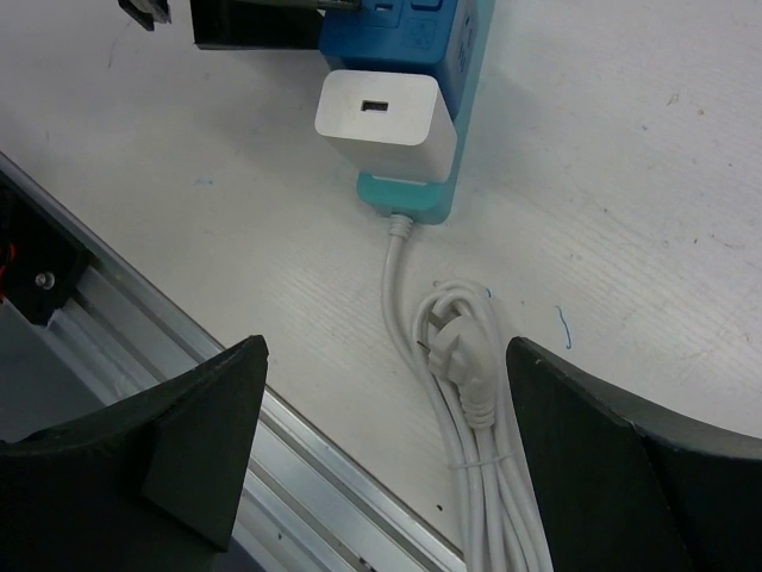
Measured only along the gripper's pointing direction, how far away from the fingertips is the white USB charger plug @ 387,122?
10.3 centimeters

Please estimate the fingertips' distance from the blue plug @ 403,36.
13.5 centimeters

